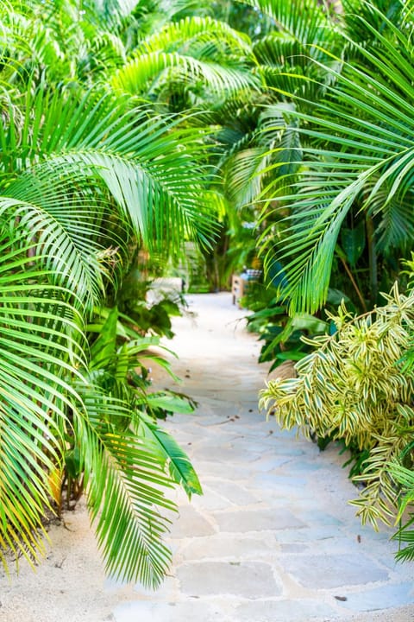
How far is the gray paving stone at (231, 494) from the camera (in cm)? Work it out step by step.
Endpoints: (207, 482), (258, 501)
Actual span ≈ 28.5 cm
Span in pixels = √((258 − 207)² + (501 − 482)²) = 54 px
Focal length ≈ 600 px
Distance = focal length × actual span ÷ span in pixels = 600 × 28.5 ÷ 54 = 316.7 cm
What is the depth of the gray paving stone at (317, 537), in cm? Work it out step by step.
Endpoints: (277, 542), (346, 532)
Actual span ≈ 31.1 cm
Span in pixels = √((346 − 277)² + (542 − 532)²) = 70 px
Distance = focal length × actual span ÷ span in pixels = 600 × 31.1 ÷ 70 = 266.6 cm
